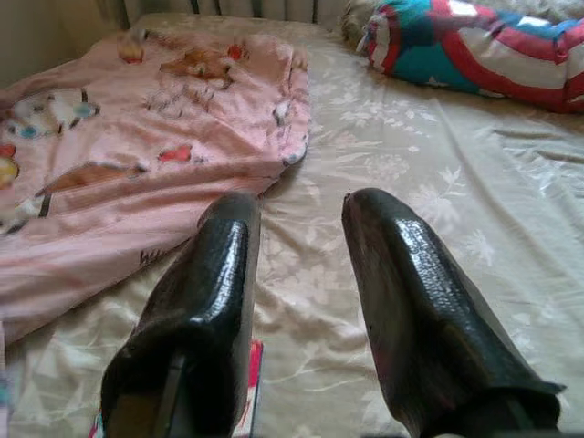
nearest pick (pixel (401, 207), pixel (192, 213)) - Pixel (401, 207).
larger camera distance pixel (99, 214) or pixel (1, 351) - Pixel (99, 214).
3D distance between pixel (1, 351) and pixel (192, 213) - 26.3 cm.
